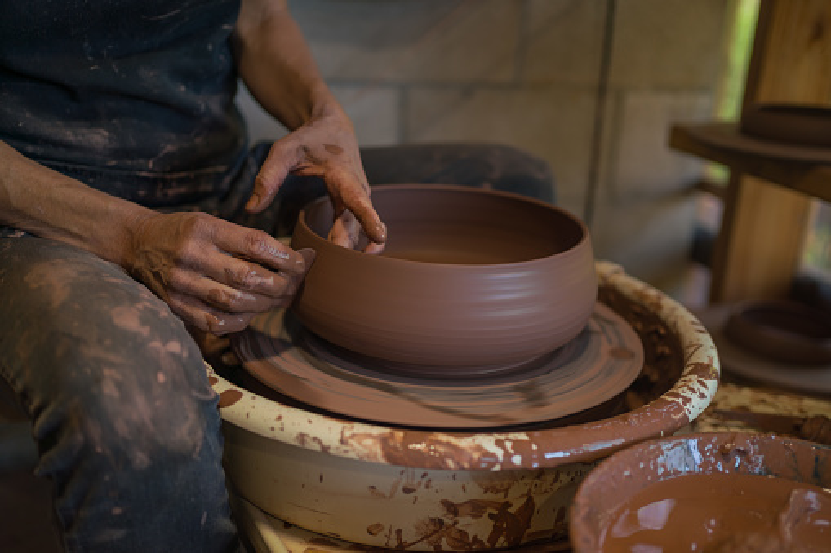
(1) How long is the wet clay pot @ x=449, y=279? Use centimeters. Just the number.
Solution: 25
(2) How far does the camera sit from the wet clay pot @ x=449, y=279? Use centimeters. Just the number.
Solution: 95
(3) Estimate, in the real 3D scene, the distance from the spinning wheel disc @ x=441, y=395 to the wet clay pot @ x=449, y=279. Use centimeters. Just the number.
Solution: 10
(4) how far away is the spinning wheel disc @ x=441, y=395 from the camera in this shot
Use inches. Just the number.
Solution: 39
